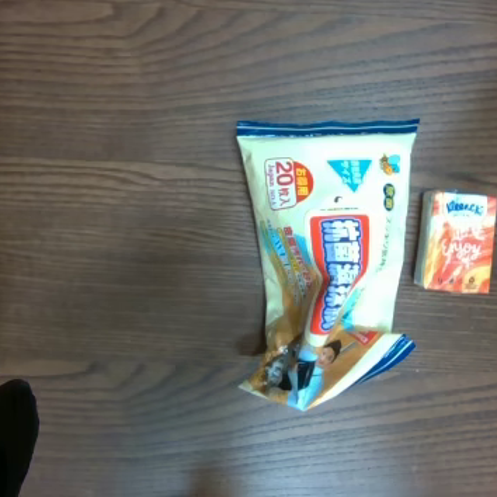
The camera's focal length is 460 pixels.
Prompt: If the snack pouch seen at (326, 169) were moved slightly rightward in the frame, would it get farther from the orange packet seen at (454, 264) in the image?
Response: no

Prompt: To line up the gripper with the snack pouch, which way, right or left, should the snack pouch be moved in the camera's view?
Response: left

